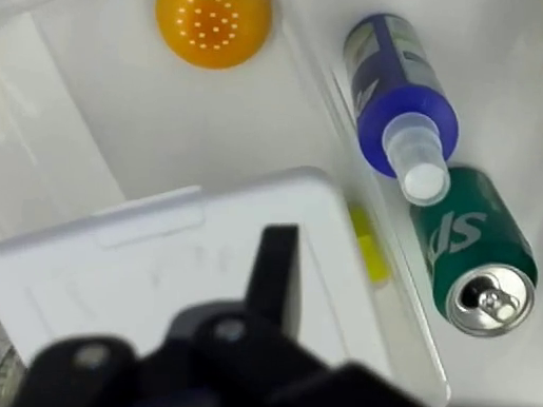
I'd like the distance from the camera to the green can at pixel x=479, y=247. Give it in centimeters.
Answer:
45.6 cm.
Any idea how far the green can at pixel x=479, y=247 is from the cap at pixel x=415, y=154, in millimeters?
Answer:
130 mm.
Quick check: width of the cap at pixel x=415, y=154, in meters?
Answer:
0.024 m.
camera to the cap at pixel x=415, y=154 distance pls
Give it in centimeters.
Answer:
34.7 cm.
